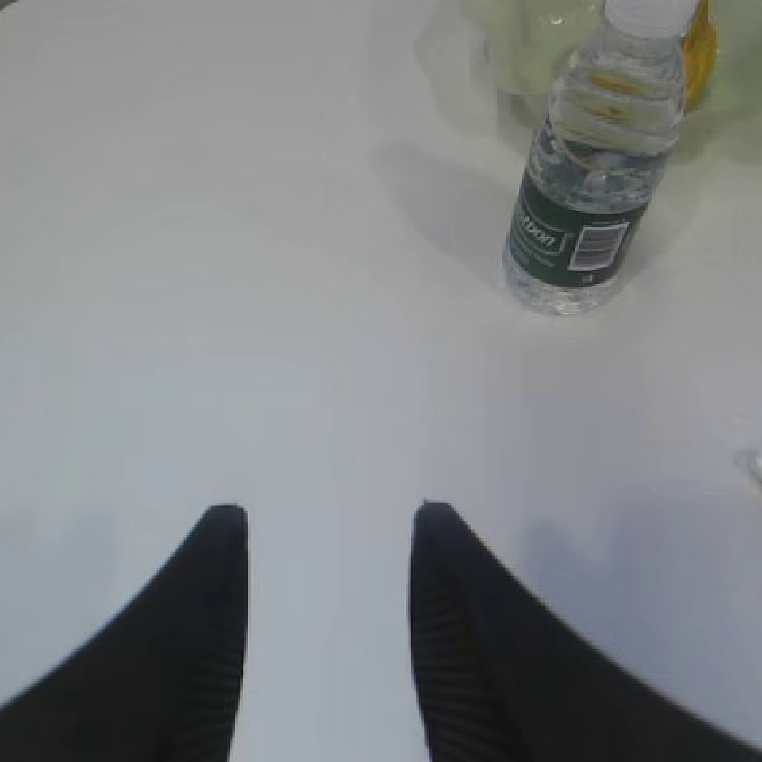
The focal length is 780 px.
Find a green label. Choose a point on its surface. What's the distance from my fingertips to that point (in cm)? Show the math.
Where the fingertips would meet: at (327, 562), depth: about 12.0 cm
Green label: at (570, 238), depth: about 36.0 cm
Forward = object depth - fingertip depth = 36.0 - 12.0 = 24.0 cm
Right of the fingertips: about 11.6 cm
Down from the fingertips: about -8.6 cm
Straight-line distance = sqrt(forward^2 + right^2 + down^2) = sqrt(24.0^2 + 11.6^2 + (-8.6)^2) = 28.0 cm
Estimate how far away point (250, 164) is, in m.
0.483
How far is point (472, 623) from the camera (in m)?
0.084
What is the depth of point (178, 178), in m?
0.479
